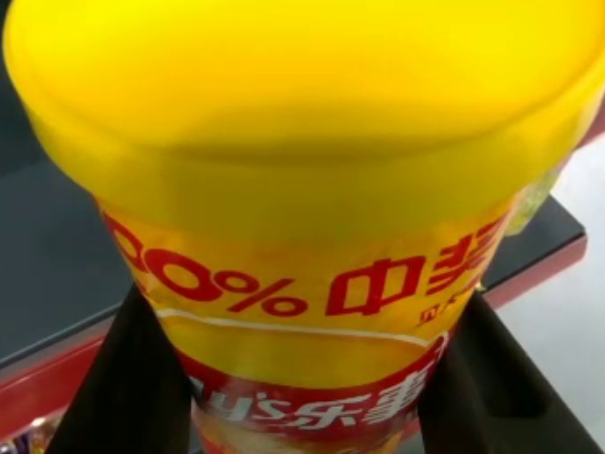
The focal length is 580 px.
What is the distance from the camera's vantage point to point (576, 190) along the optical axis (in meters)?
1.570

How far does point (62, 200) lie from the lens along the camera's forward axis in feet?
1.263

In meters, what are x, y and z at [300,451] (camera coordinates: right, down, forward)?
(0.000, 0.038, 0.094)

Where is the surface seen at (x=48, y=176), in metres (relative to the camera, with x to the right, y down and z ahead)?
(-0.183, -0.036, 0.398)

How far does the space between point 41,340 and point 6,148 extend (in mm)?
170

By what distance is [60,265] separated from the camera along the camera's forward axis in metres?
0.353

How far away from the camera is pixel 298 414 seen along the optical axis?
8.4 cm

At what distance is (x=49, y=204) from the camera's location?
15.07 inches

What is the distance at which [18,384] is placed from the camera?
311 millimetres

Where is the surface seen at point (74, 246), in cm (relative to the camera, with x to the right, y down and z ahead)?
(-15.0, 1.3, 36.2)

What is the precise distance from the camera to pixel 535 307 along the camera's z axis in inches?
54.59

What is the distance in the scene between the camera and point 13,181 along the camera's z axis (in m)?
0.395

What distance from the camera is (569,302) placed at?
1.411 meters
